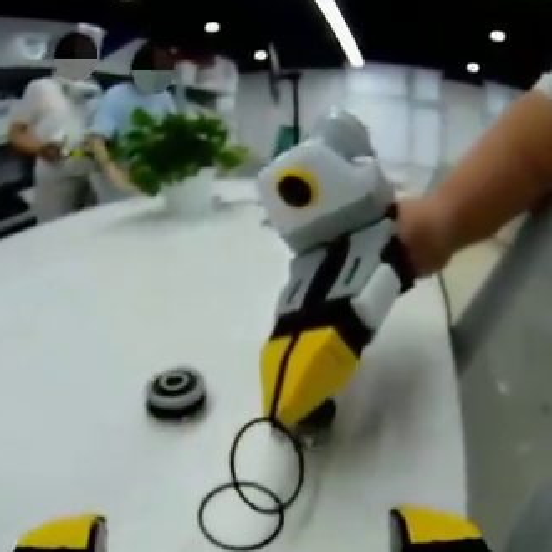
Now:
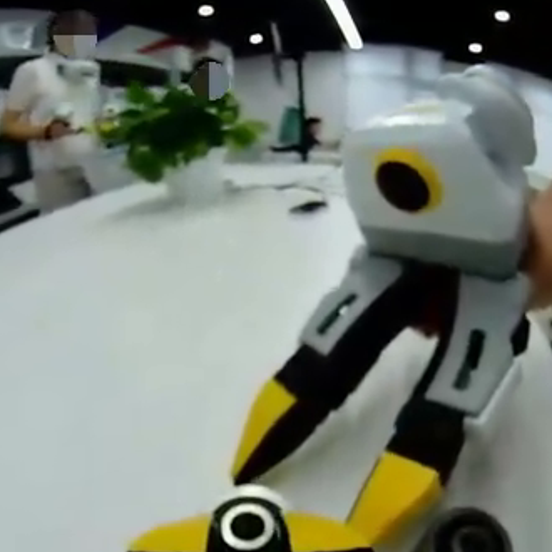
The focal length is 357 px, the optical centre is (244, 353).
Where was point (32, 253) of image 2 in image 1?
[48, 251]
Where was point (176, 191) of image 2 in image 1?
[171, 204]
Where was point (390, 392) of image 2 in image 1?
hidden
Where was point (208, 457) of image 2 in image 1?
[166, 363]
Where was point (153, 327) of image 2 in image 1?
[142, 299]
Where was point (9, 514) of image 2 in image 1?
[39, 394]
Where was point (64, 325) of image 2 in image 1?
[79, 299]
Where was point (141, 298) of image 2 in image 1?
[135, 283]
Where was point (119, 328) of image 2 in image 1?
[119, 301]
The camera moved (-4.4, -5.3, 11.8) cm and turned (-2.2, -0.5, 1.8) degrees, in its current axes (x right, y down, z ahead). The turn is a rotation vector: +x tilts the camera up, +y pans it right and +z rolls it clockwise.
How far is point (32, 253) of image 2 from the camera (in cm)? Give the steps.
Same point in image 1: (48, 251)
Lens distortion: too large to triangulate
Depth by eye: about 55.5 cm
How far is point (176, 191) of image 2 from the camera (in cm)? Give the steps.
Same point in image 1: (171, 204)
Lens distortion: too large to triangulate
Depth by eye: about 74.4 cm
